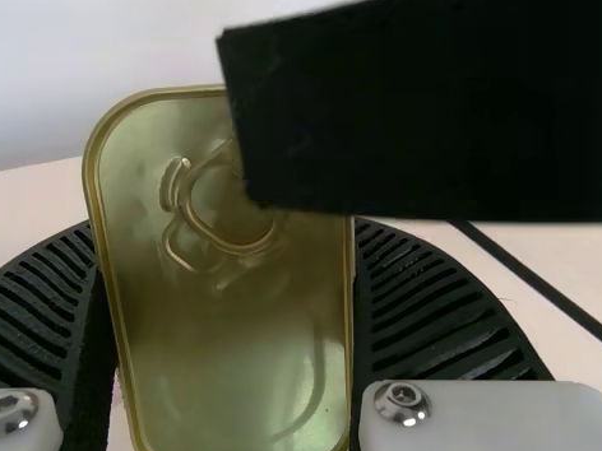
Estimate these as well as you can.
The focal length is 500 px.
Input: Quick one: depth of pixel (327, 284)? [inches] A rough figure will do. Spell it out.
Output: Four inches.
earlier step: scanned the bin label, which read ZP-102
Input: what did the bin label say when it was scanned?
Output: ZP-102
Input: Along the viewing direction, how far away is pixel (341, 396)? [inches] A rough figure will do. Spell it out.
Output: Four inches.
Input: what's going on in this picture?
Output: a gold-coloured metal tin is standing upright between the black ribbed fingers of a gripper, with a dark black shape blocking the upper right.
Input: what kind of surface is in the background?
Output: a plain pale, beige-ish surface
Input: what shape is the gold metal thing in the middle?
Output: it's a rectangle with rounded corners.
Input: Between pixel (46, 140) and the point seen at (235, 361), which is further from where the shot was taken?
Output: Pixel (46, 140).
